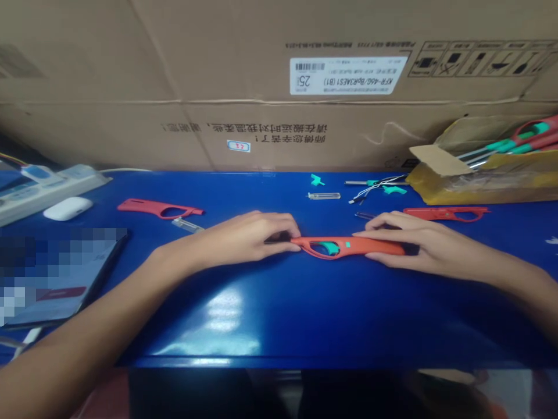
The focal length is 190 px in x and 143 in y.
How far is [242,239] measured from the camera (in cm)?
20.4

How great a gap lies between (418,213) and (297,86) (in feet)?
1.070

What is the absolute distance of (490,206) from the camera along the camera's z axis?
31.6 centimetres

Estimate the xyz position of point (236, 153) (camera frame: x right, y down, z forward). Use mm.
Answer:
(-85, -151, 384)

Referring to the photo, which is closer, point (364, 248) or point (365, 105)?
point (364, 248)

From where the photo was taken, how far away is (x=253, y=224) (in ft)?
0.699

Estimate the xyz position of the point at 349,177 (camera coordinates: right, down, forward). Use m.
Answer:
(0.151, -0.088, 0.386)

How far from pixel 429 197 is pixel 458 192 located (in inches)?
1.57

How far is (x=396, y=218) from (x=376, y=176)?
0.639ft

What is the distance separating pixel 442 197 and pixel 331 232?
21.0cm

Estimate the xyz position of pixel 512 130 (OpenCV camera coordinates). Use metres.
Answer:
(0.403, -0.180, 0.302)

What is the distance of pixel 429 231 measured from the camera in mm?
199

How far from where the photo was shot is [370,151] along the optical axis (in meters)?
0.355

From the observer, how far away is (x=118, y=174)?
441 mm

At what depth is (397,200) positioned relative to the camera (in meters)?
0.344

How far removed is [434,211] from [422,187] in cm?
6.6

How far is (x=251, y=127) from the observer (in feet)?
1.071

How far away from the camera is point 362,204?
1.105 ft

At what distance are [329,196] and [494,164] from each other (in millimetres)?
227
